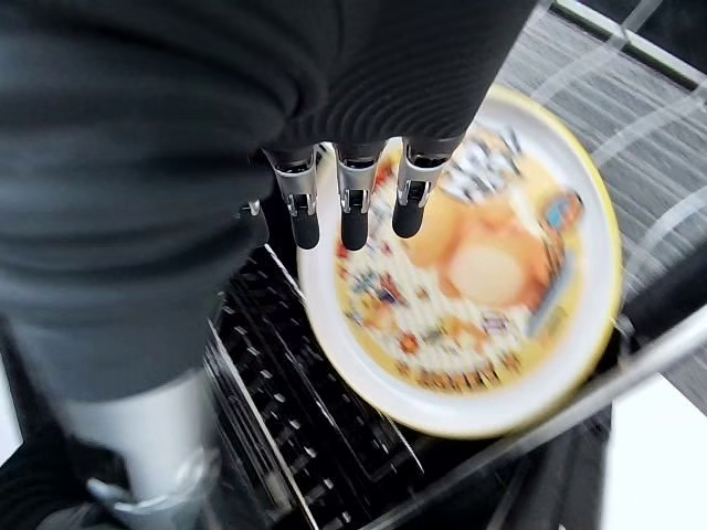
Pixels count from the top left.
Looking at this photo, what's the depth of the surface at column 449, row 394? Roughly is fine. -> The depth is 0.24 m.
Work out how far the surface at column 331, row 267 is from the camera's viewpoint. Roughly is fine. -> The camera is 0.27 m from the surface at column 331, row 267.
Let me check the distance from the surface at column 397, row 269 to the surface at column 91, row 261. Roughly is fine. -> About 0.23 m.
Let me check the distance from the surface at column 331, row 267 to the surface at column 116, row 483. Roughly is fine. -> Estimated: 0.20 m.
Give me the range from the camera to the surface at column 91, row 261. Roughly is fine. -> 0.05 m.
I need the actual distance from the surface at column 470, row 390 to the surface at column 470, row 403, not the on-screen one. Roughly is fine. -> The distance is about 0.01 m.
